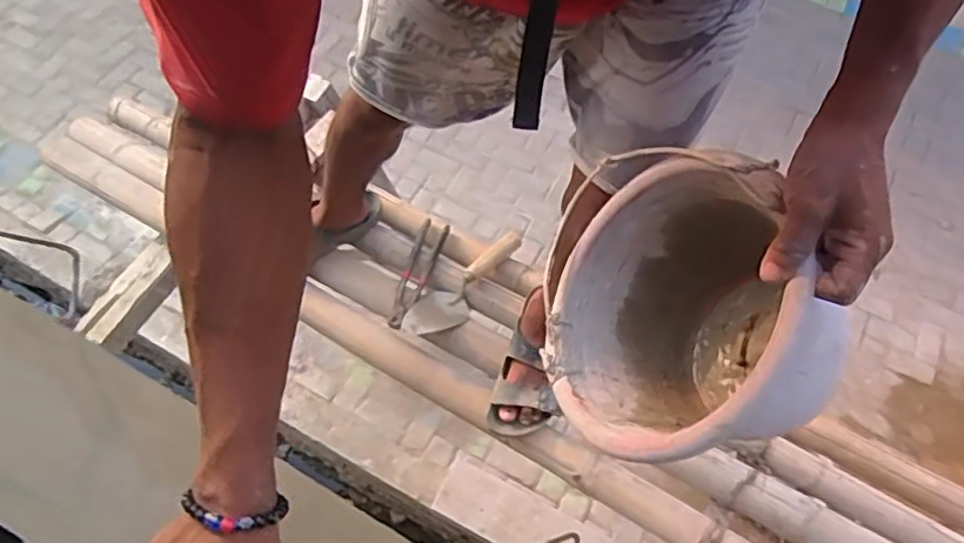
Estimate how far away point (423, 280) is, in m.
1.189
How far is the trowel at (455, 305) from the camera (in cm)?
119.1
